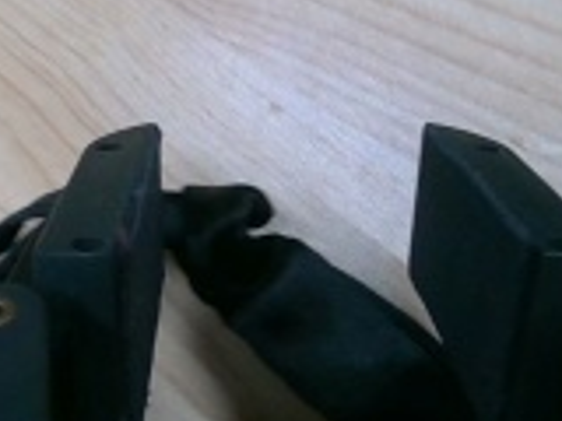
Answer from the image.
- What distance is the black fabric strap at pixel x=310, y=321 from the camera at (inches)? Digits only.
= 4.2
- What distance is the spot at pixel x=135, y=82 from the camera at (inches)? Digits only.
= 5.4
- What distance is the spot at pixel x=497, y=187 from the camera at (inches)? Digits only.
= 3.3
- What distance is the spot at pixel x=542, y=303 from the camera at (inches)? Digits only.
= 2.9
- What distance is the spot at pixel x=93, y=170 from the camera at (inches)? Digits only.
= 3.5
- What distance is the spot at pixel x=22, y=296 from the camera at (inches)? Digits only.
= 2.8
